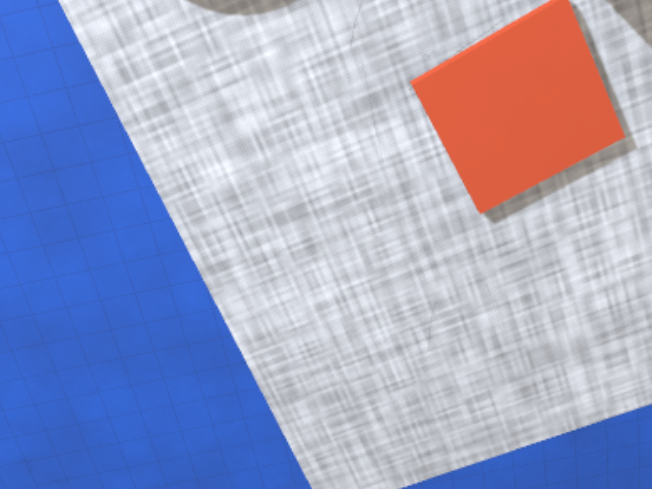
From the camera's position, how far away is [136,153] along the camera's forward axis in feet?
1.386

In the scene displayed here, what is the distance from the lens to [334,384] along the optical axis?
1.622ft

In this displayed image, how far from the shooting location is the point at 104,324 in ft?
1.518

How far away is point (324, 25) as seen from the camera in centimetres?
40.5

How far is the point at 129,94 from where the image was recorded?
409mm

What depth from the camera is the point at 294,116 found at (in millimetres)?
422

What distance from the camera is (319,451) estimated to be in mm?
515

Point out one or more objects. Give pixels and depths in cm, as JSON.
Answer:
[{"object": "tile", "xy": [520, 104], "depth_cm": 42.5}]
